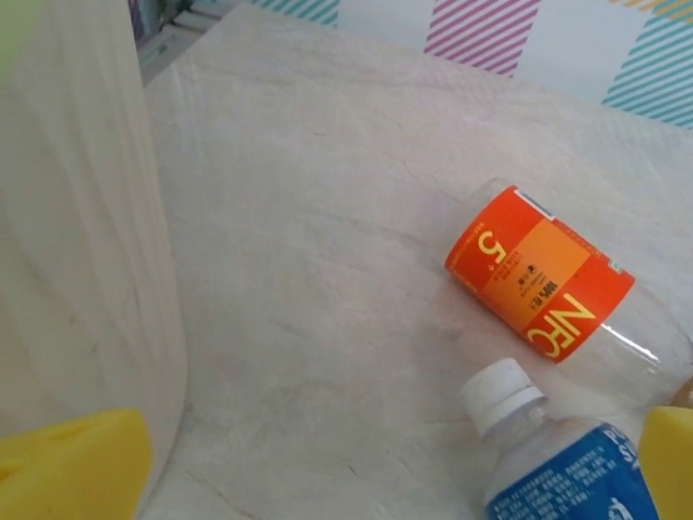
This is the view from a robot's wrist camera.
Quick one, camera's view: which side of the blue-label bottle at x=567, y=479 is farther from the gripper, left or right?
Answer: Right.
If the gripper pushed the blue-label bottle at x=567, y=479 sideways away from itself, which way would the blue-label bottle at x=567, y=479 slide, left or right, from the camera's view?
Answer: Right.
